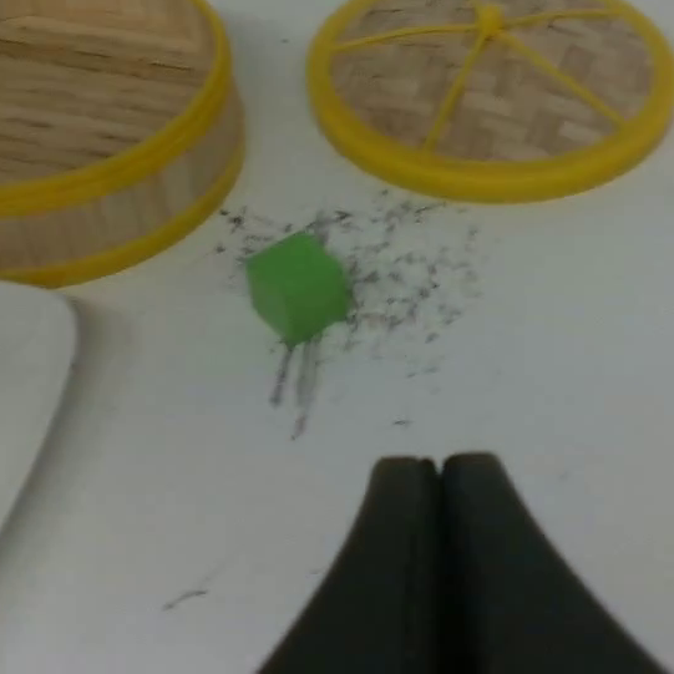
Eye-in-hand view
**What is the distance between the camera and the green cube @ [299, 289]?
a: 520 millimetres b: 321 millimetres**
a

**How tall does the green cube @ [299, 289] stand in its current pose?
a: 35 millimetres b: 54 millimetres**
a

